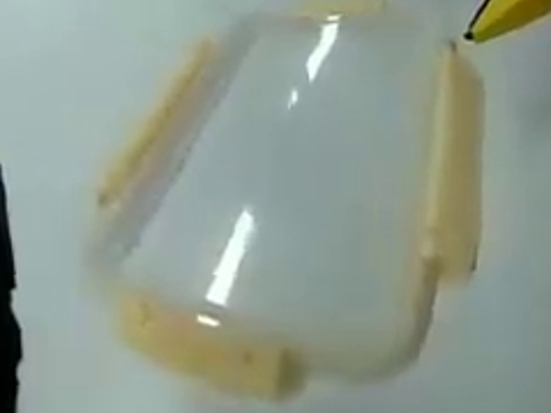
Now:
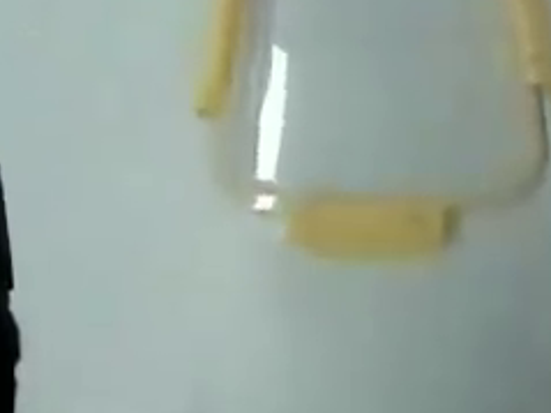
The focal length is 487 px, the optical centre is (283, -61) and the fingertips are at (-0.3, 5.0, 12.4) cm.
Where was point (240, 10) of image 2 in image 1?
[171, 119]
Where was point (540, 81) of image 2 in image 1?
[437, 257]
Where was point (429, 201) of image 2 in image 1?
[271, 340]
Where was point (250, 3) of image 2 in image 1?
[182, 116]
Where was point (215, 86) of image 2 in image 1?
[120, 176]
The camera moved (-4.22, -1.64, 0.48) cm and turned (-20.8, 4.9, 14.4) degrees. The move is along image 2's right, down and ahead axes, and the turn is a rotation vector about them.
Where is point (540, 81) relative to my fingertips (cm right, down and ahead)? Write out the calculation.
Same point in image 1: (437, 257)
Lens distortion: large, but it has little effect on this depth
Corrected for the turn = (437, 257) rotated by (20.8, -4.9, -14.4) degrees = (418, 9)
Shift in x = 418 - 540 = -122 px
Pixels from centre = 418 - 283 = 135 px
Depth = (focal length * move right - pixels from centre * move ahead) / shift = (487 * (-4.22) - 135 * 0.48) / (-122) = (-2055.14 - 64.8) / (-122) = -2119.94 / (-122) = 17.4 cm
Right of the camera ~ 10.6 cm
Down from the camera ~ 5.9 cm
From the fingertips = (right, down, depth) - fingertips = (10.6, 5.9, 17.4) - (-0.3, 5.0, 12.4) = (10.9, 0.9, 5.0) cm
Is that point where the fingertips would close? no
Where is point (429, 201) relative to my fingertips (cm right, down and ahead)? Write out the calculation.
Same point in image 1: (271, 340)
Lens distortion: large, but it has little effect on this depth
Corrected for the turn = (271, 340) rotated by (20.8, -4.9, -14.4) degrees = (297, 102)
Shift in x = 297 - 429 = -132 px
Pixels from centre = 297 - 283 = 14 px
Depth = (focal length * move right - pixels from centre * move ahead) / shift = (487 * (-4.22) - 14 * 0.48) / (-132) = (-2055.14 - 6.72) / (-132) = -2061.86 / (-132) = 15.6 cm
Right of the camera ~ 5.5 cm
Down from the camera ~ 9.7 cm
From the fingertips = (right, down, depth) - fingertips = (5.5, 9.7, 15.6) - (-0.3, 5.0, 12.4) = (5.8, 4.7, 3.2) cm
Is that point where the fingertips would close? no
